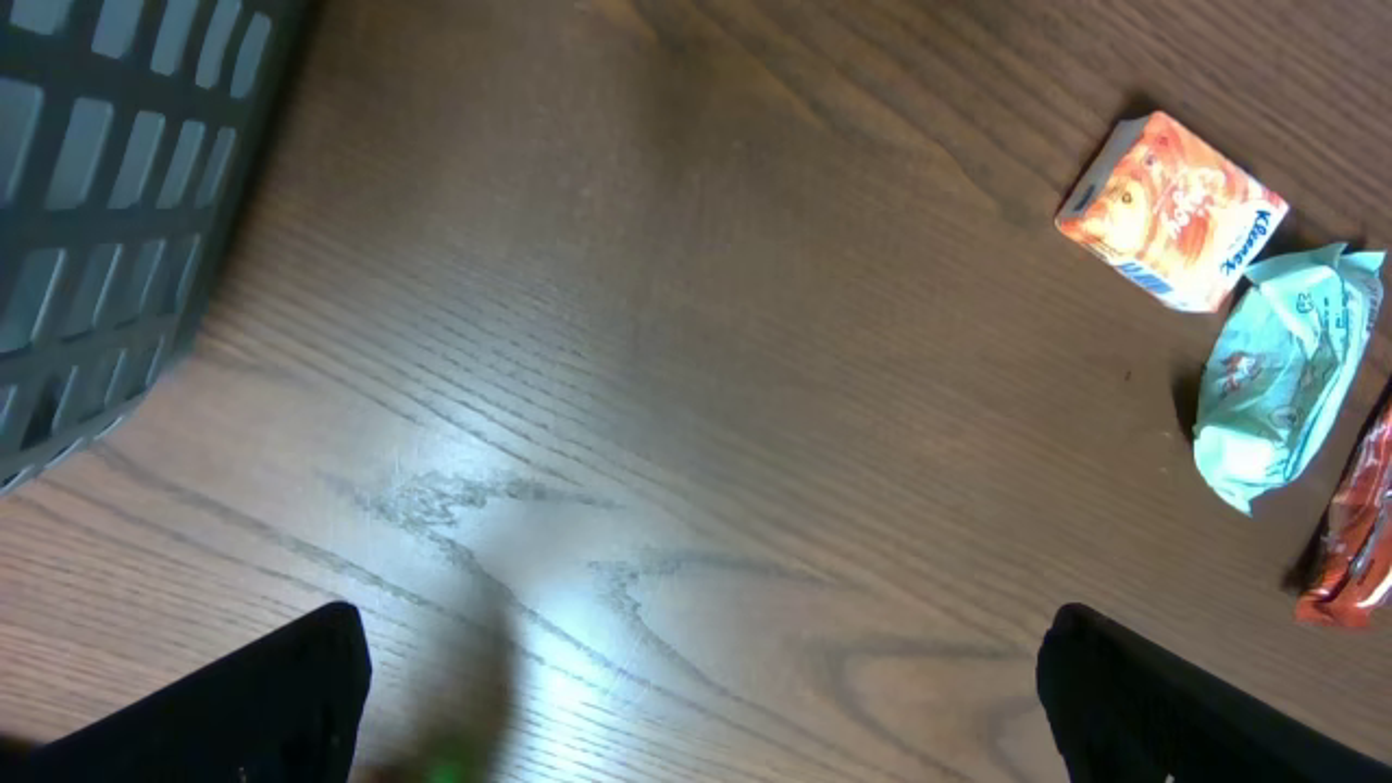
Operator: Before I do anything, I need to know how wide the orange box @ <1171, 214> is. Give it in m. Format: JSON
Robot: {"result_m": 0.074}
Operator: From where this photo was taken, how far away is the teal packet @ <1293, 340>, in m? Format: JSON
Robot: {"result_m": 0.305}
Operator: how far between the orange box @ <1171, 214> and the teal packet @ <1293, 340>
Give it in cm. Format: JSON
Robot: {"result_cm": 8.9}
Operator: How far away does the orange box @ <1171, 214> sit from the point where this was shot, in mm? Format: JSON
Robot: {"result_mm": 279}
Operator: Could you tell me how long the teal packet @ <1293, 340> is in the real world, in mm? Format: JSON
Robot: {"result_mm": 122}
